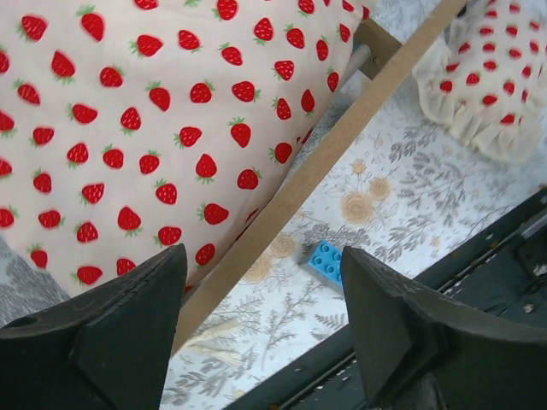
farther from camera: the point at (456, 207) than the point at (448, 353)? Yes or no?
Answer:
Yes
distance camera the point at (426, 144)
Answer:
0.499 m.
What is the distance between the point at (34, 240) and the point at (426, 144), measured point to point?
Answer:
It's about 0.461 m.
